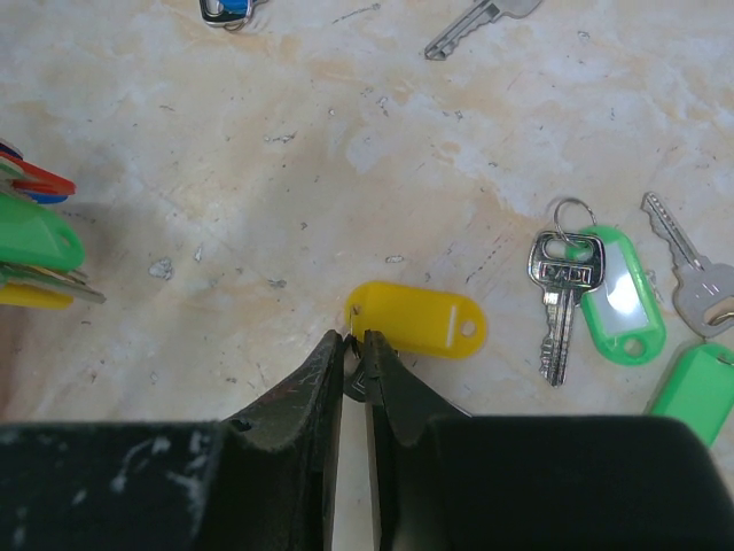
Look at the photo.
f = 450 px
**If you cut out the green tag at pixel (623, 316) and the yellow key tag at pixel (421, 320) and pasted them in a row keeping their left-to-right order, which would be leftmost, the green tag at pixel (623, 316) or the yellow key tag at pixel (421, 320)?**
the yellow key tag

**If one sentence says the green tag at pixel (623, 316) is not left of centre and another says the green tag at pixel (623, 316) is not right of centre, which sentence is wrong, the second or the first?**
the second

